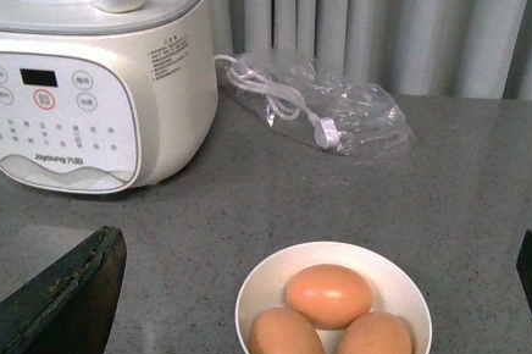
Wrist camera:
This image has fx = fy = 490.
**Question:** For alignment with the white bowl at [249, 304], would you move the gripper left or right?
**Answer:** Left.

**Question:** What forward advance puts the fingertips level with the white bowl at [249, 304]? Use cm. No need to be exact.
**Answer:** 14 centimetres.

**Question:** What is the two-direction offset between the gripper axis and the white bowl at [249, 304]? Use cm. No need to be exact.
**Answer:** Left by 2 centimetres, then down by 18 centimetres.

